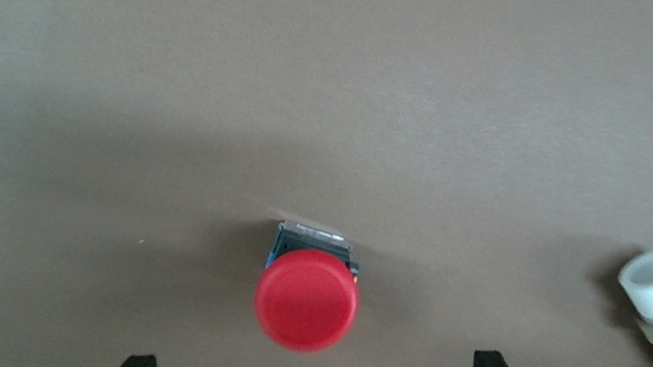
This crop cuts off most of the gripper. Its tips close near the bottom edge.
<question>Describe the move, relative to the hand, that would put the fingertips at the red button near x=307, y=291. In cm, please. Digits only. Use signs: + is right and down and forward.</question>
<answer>(-0.6, -1.3, +3.2)</answer>
